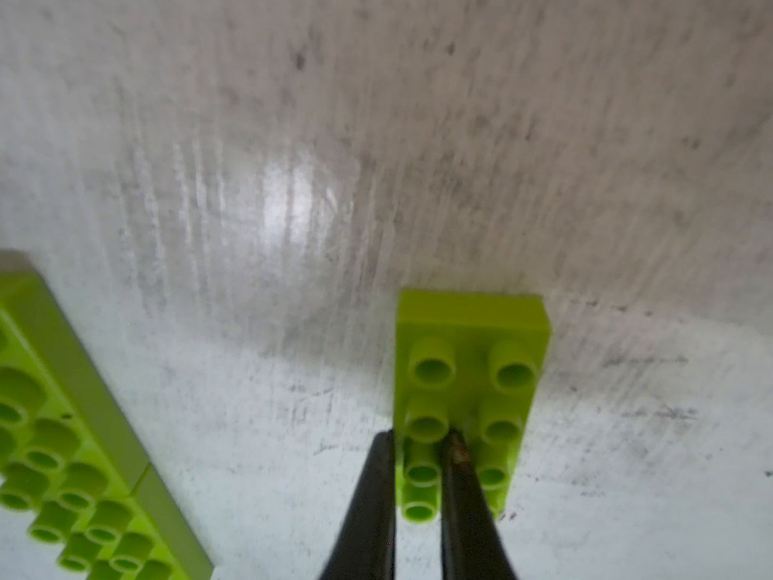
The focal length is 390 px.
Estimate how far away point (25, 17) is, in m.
0.06
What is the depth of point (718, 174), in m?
0.08
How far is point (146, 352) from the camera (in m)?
0.10
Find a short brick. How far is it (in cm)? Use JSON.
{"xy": [469, 370], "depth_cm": 8.5}
